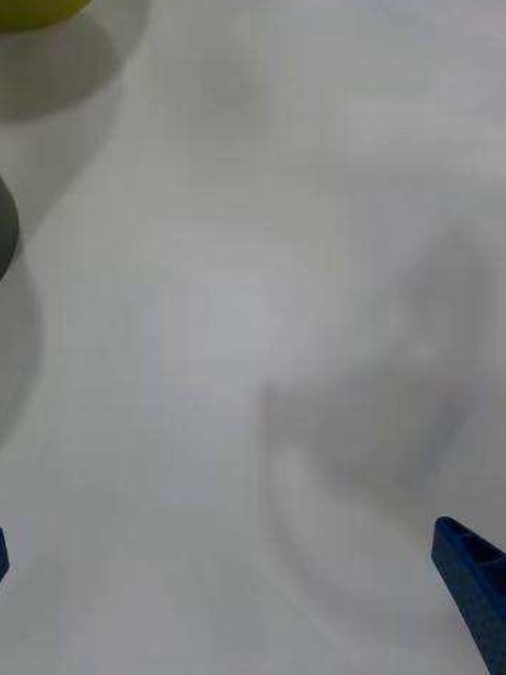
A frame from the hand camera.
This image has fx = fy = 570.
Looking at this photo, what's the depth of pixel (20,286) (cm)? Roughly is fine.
About 41 cm.

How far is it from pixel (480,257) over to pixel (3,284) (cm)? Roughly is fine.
I get 34 cm.

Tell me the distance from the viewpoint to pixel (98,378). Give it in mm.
Somewhere near 379 mm.

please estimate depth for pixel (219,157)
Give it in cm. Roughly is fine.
Approximately 44 cm.

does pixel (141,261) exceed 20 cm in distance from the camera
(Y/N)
Y

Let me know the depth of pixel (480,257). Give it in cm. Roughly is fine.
Depth: 40 cm.

